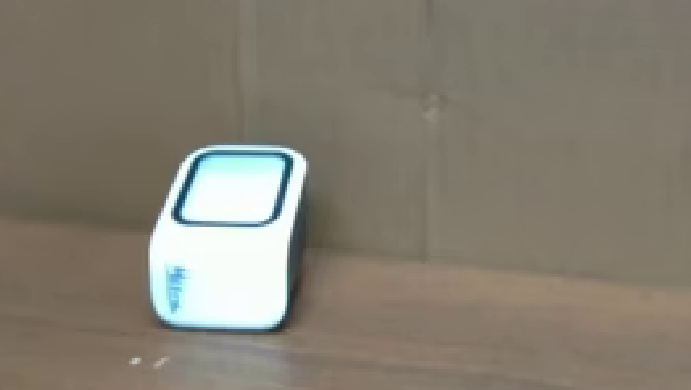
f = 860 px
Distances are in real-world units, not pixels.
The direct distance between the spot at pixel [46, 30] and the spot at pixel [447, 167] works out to 34.4 cm.
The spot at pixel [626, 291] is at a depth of 59.4 cm.
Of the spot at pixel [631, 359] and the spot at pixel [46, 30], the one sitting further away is the spot at pixel [46, 30].
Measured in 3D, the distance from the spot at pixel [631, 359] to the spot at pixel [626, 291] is 9.9 cm.
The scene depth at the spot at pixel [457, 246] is 64.7 cm.
